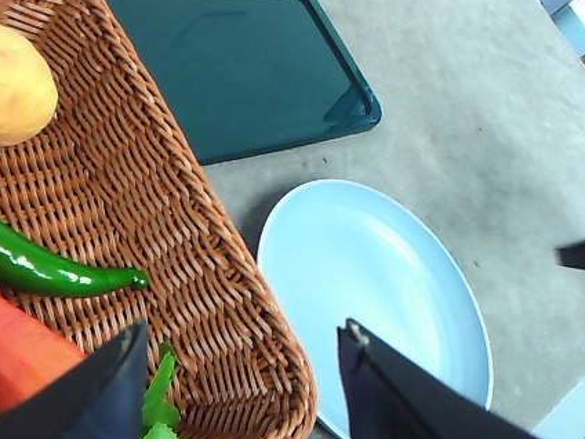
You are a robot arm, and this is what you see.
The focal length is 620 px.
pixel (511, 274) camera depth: 58.0 cm
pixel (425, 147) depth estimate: 60.0 cm
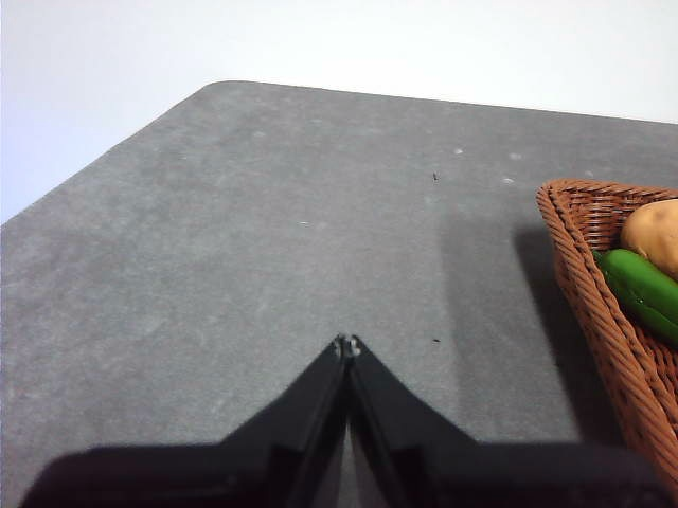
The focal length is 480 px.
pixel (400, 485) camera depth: 6.9 cm
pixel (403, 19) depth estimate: 66.5 cm
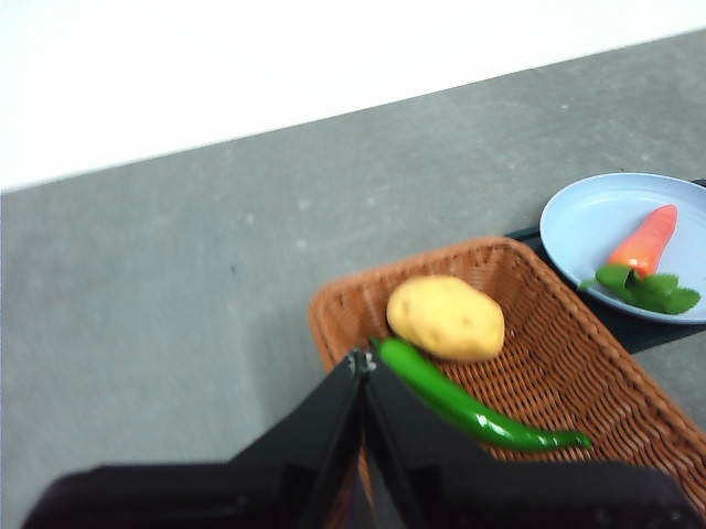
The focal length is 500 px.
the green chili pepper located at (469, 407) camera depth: 34.9 cm
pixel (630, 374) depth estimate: 33.0 cm
